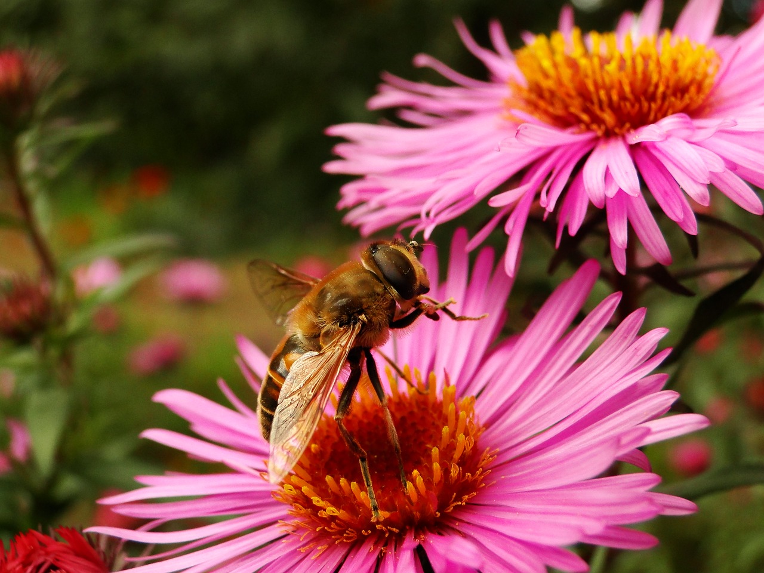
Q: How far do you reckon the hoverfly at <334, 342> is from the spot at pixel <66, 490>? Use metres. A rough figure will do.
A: 0.03 m.
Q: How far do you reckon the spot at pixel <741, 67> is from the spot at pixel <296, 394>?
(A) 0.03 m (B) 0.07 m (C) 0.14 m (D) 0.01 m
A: (A)
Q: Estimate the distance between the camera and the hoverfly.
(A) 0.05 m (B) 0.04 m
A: (A)
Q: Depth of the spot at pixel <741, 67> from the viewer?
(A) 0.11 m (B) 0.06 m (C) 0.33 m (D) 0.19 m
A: (B)
